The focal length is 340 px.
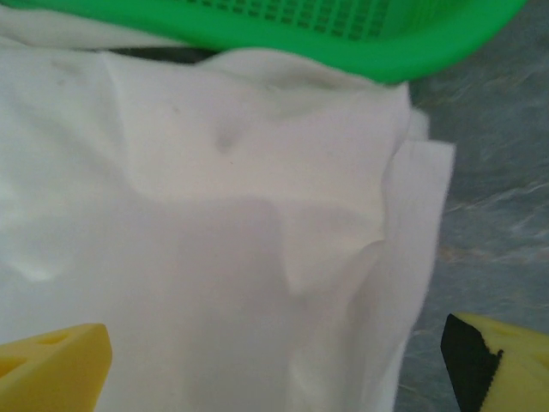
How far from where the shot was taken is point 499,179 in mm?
204

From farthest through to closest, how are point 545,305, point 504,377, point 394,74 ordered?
point 545,305 → point 394,74 → point 504,377

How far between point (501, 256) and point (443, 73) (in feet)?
0.391

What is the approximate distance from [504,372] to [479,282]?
0.153 meters

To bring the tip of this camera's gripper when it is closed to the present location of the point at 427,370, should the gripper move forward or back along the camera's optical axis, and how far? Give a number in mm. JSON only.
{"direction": "forward", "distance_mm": 108}

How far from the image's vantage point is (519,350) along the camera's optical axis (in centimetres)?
6.9

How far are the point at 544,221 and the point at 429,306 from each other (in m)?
0.085

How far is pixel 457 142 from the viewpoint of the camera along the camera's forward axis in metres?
0.210

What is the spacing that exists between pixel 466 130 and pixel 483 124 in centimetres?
1.1

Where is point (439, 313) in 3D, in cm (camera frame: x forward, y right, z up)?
(20.3, 10.3, -6.5)

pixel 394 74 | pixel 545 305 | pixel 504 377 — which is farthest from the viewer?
pixel 545 305

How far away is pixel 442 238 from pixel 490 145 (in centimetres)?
6.5

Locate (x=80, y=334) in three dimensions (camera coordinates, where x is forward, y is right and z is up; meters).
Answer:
(0.082, -0.047, -0.031)

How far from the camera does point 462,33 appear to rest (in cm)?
12.0

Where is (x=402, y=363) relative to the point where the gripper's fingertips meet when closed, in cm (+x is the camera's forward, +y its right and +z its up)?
(11.0, 7.9, -6.1)

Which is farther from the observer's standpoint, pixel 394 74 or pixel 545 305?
pixel 545 305

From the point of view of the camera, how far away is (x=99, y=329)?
9.0 centimetres

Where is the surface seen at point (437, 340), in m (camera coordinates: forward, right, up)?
(0.202, 0.101, -0.081)

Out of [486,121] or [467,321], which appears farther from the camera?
[486,121]

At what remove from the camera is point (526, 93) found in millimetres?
206

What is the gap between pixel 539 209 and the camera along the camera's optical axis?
200 mm

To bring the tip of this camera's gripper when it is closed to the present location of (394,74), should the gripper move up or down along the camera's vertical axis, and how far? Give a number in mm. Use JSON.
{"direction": "up", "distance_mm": 84}

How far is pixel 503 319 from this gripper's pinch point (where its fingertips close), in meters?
0.175

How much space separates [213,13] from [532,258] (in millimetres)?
219

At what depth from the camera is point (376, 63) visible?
0.124 metres

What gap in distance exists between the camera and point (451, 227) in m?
0.206

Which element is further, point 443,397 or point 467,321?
point 443,397
